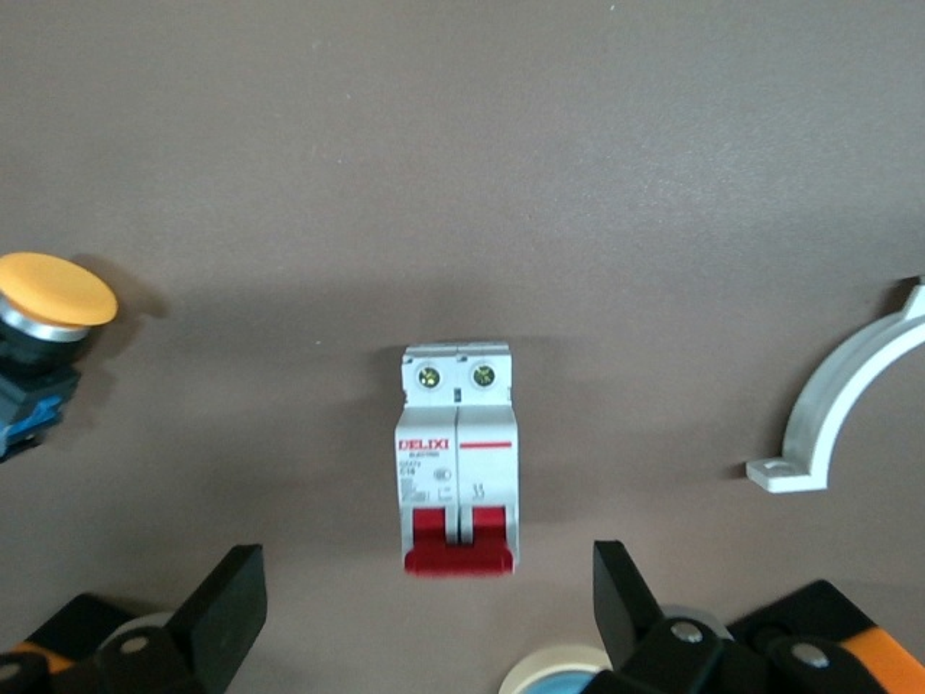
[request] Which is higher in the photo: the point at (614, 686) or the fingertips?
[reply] The fingertips.
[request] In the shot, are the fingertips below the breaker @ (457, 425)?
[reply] Yes.
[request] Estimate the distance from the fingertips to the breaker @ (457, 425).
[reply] Approximately 38 millimetres.
